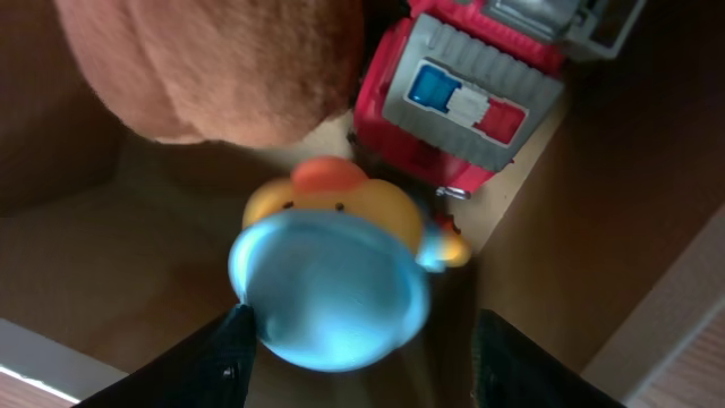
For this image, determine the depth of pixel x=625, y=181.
About 98 mm.

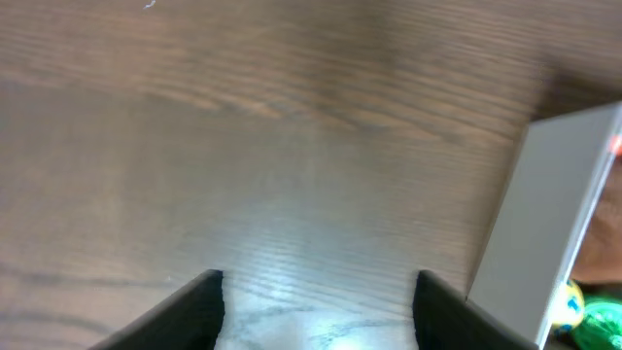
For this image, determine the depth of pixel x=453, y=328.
About 65 mm.

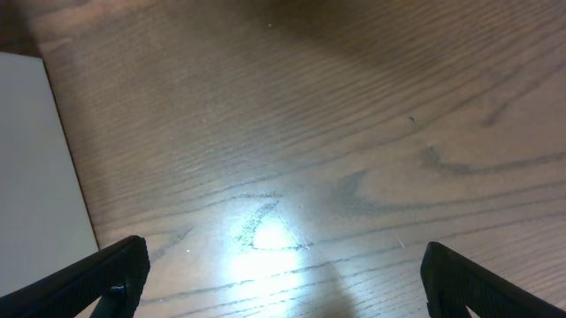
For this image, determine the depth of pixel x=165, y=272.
About 264 mm.

